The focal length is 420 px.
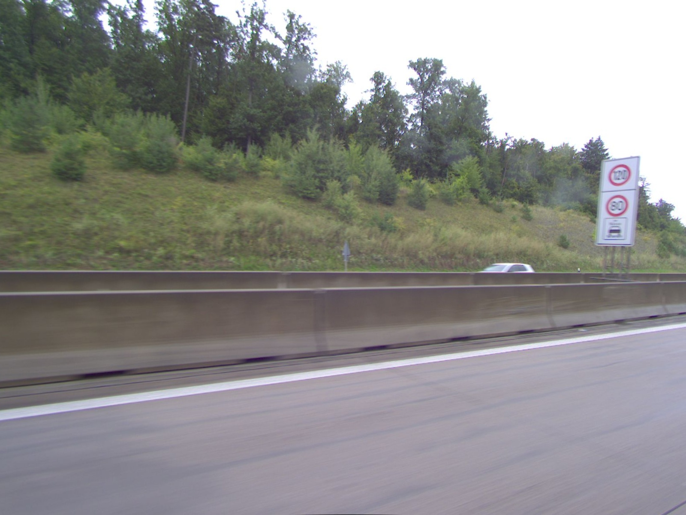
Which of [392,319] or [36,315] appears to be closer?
[36,315]

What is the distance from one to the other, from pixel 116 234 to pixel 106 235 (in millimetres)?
600

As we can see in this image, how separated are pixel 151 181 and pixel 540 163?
97.6 ft

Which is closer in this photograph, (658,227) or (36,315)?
(36,315)

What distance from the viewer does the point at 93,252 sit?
25800 millimetres

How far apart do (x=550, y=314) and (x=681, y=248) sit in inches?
273

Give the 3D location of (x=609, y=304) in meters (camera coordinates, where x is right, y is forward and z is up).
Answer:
(7.21, 11.30, -1.24)

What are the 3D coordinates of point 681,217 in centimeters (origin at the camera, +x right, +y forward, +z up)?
(1078, 1326, 122)

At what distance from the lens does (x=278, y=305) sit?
21.3ft

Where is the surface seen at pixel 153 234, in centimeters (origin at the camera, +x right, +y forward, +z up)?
(-1279, 2874, 147)

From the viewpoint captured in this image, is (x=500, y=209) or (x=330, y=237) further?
(x=500, y=209)

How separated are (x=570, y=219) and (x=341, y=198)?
26.4 meters

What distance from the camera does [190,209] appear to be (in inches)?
1286

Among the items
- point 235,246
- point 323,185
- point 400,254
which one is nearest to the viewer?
point 235,246

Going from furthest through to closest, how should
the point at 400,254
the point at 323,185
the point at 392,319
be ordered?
1. the point at 323,185
2. the point at 400,254
3. the point at 392,319

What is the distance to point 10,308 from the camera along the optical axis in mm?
5015

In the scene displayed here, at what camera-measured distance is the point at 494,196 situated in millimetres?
59029

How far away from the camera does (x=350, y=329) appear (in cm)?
715

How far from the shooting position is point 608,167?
572 inches

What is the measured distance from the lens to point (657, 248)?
44.6 feet

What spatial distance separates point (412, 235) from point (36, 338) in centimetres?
3600

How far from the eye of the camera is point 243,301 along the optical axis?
6.28 metres

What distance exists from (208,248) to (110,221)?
20.4ft
